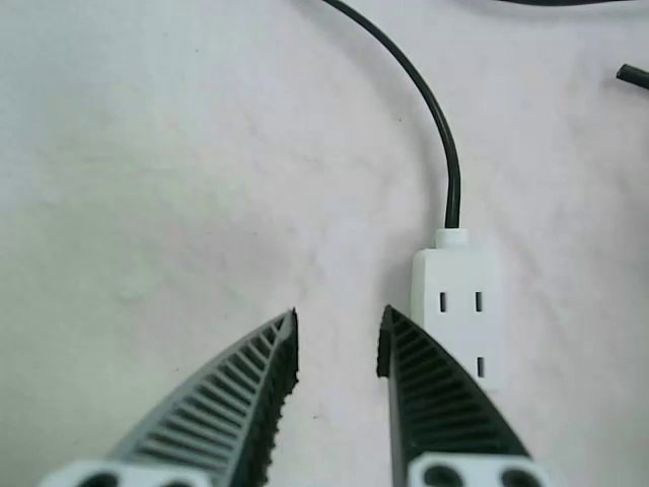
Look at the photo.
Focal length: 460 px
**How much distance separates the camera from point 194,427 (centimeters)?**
roughly 8.6 cm

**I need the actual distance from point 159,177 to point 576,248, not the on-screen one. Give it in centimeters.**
roughly 16.2 cm

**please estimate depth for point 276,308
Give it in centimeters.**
roughly 17.8 cm

